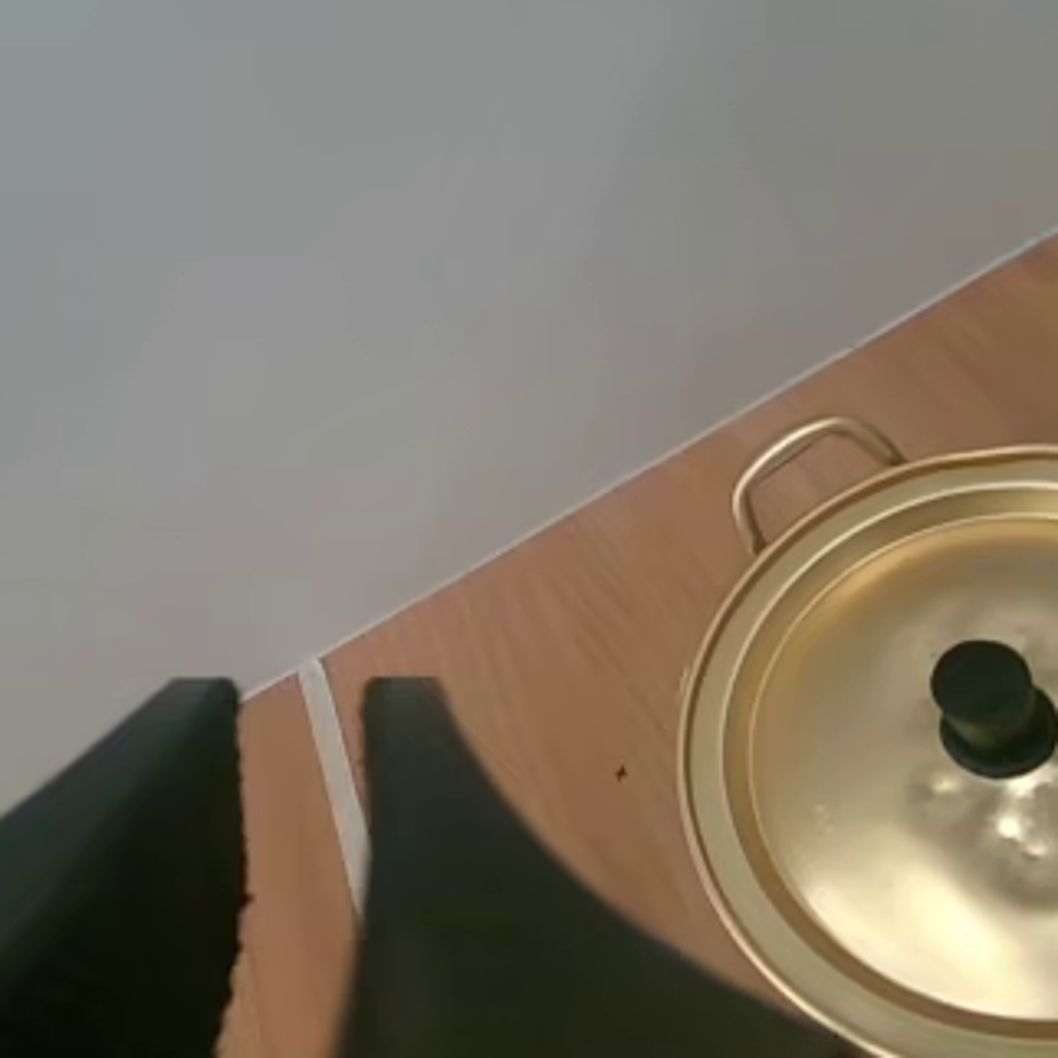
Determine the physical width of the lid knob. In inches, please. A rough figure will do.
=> 1 in.
